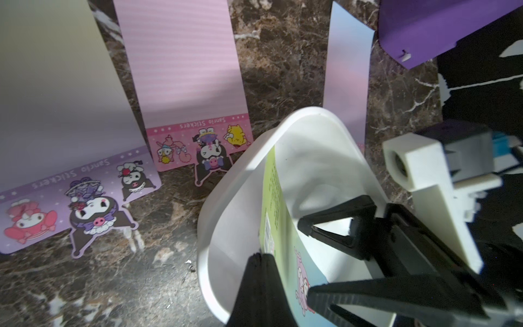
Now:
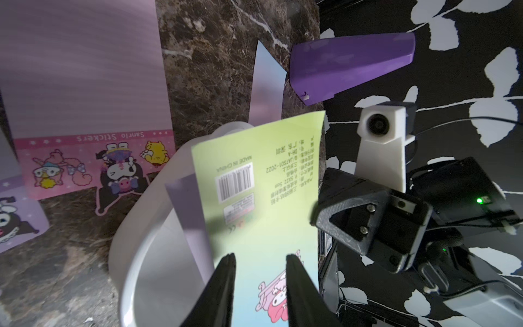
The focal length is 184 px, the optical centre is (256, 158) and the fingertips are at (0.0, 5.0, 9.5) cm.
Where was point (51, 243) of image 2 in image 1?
[163, 197]
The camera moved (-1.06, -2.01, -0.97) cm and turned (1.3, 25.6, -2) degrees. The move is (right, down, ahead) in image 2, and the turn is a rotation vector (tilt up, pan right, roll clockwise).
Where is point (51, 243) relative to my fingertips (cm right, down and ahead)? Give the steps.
In image 1: (163, 197)
Lens distortion: small
With the camera's turn undone = (163, 197) rotated by (-1.3, -25.6, 2) degrees = (13, 214)
Disparity in x = 13 − 51 = -38 px
Pixels from centre = 13 − 256 = -243 px
Depth = (focal length × move right − pixels from centre × move ahead) ÷ disparity = (184 × (-1.06) − (-243) × (-0.97)) ÷ (-38) = (-195.04 − 235.71) ÷ (-38) = -430.75 ÷ (-38) = 11.3 cm
Right of the camera ≈ -12.7 cm
Down from the camera ≈ 4.9 cm
From the fingertips = (right, down, depth) − fingertips = (-12.7, 4.9, 11.3) − (0.0, 5.0, 9.5) = (-12.7, -0.1, 1.8) cm
Between the fingers? no
